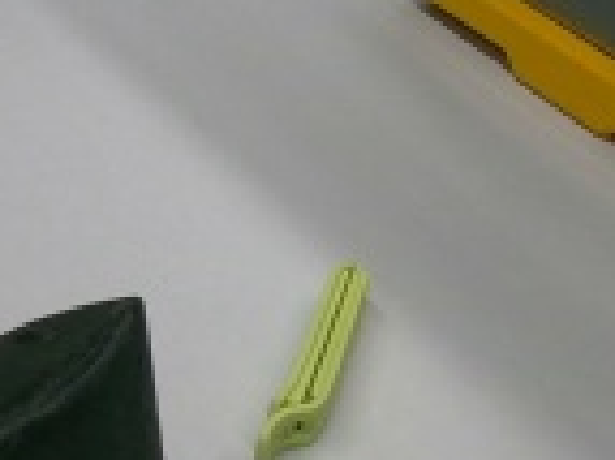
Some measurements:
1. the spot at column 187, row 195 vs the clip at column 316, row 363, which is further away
The spot at column 187, row 195.
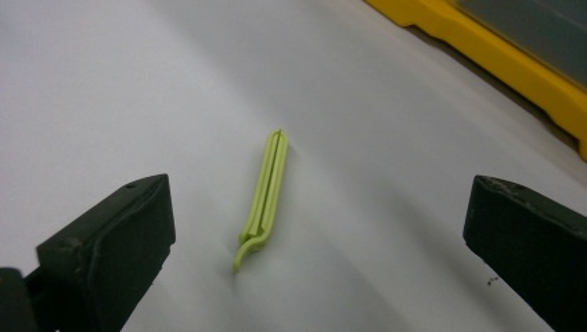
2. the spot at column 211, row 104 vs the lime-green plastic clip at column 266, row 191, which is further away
The spot at column 211, row 104.
